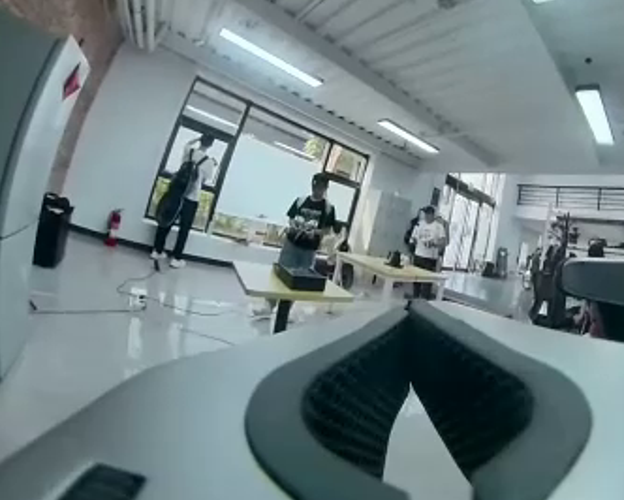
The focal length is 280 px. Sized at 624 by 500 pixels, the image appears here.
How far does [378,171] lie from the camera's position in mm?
5072

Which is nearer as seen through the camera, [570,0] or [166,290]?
[570,0]

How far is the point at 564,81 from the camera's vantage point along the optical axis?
4.487ft

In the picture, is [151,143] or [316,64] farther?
[151,143]

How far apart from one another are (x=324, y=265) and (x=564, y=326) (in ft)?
12.076

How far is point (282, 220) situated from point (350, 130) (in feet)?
6.451

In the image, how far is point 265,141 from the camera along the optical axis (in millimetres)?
4528

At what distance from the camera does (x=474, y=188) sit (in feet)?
14.650

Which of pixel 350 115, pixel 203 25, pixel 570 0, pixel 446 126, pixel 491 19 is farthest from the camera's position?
pixel 350 115

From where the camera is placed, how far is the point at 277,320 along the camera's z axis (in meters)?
1.800

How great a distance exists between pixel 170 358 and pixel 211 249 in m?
2.607

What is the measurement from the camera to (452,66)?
6.908 feet

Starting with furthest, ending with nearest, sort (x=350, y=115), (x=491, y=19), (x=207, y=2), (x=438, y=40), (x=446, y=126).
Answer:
1. (x=350, y=115)
2. (x=446, y=126)
3. (x=207, y=2)
4. (x=438, y=40)
5. (x=491, y=19)

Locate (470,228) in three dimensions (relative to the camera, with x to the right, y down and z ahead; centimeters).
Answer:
(294.5, -29.2, 482.4)

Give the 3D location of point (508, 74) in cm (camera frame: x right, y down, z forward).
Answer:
(176.5, -158.4, 184.2)

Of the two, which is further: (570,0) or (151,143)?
(151,143)

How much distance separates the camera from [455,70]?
2.137 metres

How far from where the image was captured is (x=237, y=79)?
3.710 m

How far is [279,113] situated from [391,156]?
2209mm

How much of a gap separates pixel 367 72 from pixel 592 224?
13.567ft

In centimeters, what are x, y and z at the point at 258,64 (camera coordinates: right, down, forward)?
(-88.3, -245.2, 348.2)

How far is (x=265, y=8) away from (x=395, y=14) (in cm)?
118.2

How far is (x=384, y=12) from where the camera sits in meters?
1.714
